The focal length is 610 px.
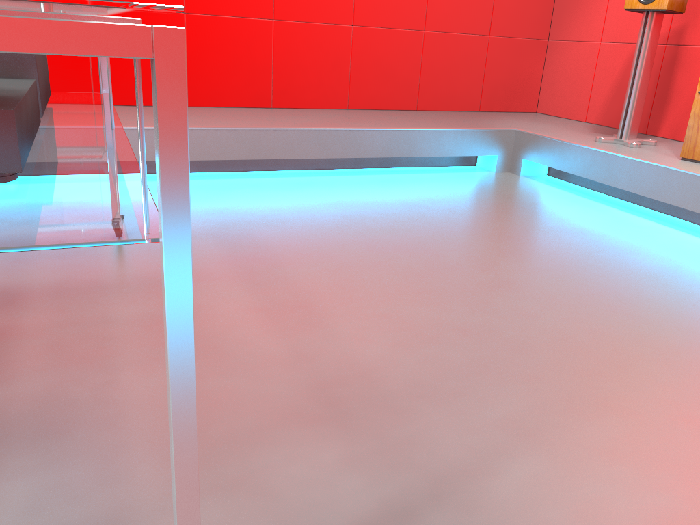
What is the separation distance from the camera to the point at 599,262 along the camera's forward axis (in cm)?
211

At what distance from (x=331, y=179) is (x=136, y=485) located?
7.47 ft

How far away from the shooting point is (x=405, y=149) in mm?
3230

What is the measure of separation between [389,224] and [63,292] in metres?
1.22

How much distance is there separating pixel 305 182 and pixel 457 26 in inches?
69.8

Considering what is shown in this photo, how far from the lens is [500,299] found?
174 cm

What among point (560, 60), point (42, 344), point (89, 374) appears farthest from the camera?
point (560, 60)

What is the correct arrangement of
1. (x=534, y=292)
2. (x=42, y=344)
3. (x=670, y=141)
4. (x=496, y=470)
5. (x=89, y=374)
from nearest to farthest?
(x=496, y=470)
(x=89, y=374)
(x=42, y=344)
(x=534, y=292)
(x=670, y=141)

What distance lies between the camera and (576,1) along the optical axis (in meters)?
4.00

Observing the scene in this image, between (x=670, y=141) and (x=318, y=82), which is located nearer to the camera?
(x=670, y=141)

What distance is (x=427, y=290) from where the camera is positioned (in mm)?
1768

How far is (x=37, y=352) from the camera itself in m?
1.31

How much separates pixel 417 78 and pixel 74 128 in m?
3.12

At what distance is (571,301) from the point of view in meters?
1.76

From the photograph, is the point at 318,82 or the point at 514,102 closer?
the point at 318,82

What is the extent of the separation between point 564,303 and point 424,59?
2.65 meters

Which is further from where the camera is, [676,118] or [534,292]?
[676,118]

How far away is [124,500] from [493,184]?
8.66 ft

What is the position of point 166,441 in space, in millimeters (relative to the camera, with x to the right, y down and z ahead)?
(-319, 311, 1054)

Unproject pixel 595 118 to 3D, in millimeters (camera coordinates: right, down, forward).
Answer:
(1594, -933, 3932)

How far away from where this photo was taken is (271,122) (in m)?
3.09

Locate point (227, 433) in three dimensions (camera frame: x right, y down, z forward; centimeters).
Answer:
(-22, 31, 108)

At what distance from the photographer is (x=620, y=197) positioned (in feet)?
10.0
